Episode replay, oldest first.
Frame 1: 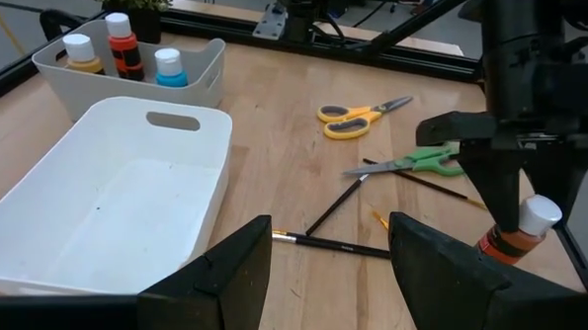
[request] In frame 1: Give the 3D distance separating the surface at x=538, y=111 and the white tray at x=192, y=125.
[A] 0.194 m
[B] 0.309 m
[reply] B
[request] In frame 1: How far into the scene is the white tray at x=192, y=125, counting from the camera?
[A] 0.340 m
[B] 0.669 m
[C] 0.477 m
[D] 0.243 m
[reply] A
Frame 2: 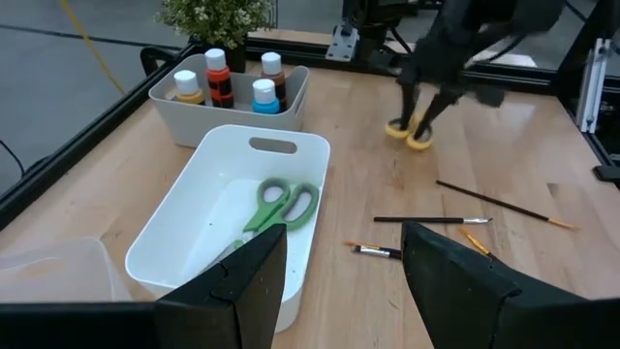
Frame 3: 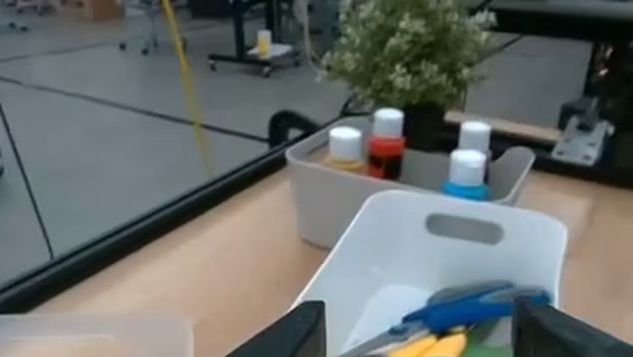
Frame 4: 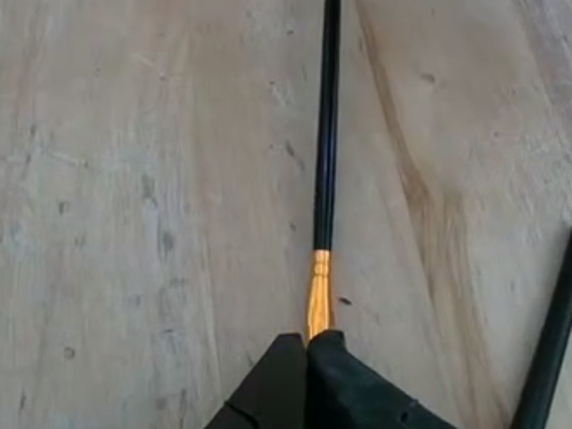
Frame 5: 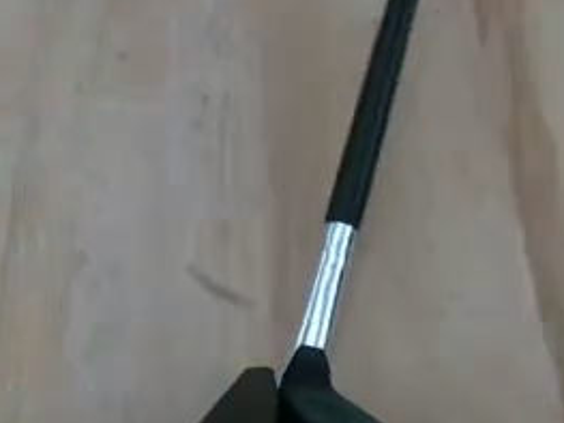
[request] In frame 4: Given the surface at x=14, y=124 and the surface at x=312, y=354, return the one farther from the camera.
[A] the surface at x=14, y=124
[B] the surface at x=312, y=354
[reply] A
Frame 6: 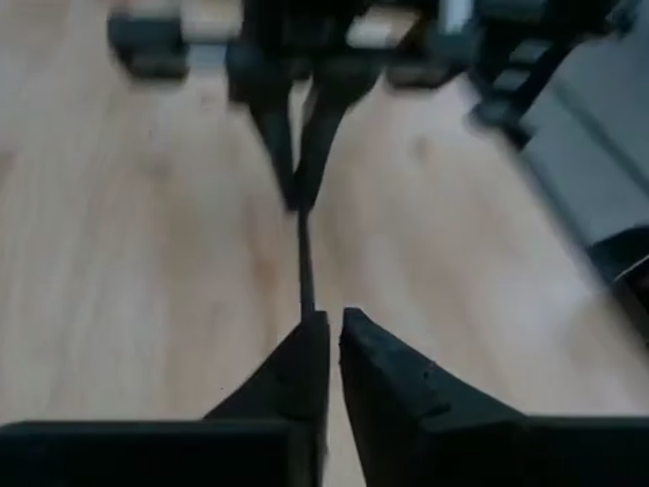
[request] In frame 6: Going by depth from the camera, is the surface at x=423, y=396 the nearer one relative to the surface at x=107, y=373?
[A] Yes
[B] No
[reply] A
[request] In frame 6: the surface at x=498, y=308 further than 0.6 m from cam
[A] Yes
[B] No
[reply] B
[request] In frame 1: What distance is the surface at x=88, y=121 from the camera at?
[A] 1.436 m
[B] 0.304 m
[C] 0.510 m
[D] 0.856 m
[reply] B
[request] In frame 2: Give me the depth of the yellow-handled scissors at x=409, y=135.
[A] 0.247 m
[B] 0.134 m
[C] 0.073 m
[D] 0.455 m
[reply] D
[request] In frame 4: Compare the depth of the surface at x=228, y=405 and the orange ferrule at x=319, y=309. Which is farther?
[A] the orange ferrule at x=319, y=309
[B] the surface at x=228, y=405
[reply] A
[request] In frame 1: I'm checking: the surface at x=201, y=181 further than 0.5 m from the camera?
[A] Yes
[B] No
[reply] B
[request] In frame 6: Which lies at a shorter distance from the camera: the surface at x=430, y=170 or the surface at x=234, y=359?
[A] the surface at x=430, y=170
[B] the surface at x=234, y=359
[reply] B
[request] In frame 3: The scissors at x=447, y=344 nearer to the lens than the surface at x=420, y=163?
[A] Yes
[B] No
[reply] A
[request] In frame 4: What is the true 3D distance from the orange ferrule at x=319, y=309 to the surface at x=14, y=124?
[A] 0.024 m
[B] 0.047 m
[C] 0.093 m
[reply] C
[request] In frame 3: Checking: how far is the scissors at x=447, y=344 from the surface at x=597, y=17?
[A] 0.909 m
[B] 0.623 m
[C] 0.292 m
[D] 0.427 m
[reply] A
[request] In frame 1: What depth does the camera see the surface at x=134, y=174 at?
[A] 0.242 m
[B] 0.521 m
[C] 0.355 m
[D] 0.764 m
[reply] C
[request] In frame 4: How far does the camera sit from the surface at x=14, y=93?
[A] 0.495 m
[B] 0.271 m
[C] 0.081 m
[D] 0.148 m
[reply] D
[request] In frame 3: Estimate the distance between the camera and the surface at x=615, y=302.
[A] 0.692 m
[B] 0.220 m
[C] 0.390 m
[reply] C
